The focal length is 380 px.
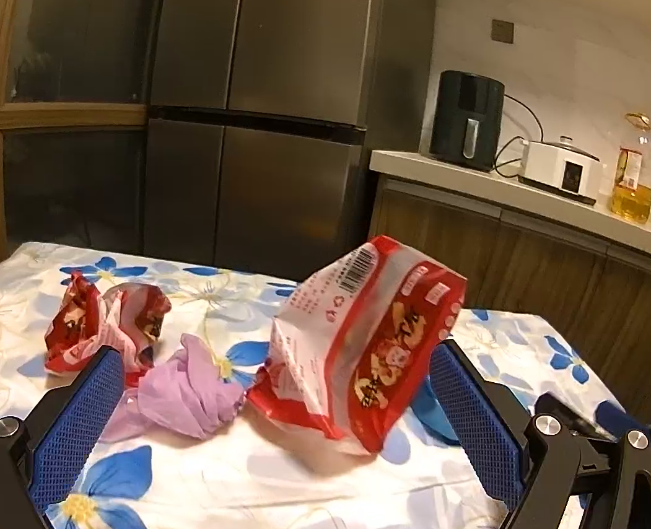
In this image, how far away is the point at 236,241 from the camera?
0.998 metres

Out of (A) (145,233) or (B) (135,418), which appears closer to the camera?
(B) (135,418)

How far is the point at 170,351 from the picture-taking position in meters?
0.283

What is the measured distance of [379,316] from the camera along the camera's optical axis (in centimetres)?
24.6

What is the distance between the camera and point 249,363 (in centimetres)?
29.3

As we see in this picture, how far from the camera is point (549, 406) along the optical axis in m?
0.186

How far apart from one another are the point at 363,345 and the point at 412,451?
0.084 m

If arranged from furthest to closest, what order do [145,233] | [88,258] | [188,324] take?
[145,233]
[88,258]
[188,324]

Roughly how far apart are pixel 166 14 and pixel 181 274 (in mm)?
979

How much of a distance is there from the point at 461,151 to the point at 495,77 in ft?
1.416

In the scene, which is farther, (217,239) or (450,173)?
(217,239)

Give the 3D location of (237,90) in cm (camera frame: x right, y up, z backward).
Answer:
(-21.6, 44.3, -87.3)

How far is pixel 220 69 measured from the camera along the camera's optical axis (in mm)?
877

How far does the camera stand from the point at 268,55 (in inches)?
31.88

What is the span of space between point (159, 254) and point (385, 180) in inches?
30.00

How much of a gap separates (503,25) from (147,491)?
1.595 meters

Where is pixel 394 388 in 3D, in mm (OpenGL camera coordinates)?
(50, -87, -253)

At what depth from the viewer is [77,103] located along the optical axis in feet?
2.830

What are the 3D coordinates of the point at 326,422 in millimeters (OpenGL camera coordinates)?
(2, -89, -201)

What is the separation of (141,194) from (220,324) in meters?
1.051

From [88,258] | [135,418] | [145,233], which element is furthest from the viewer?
[145,233]

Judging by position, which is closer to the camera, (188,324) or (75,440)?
(75,440)

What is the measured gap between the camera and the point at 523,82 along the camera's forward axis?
1140 millimetres
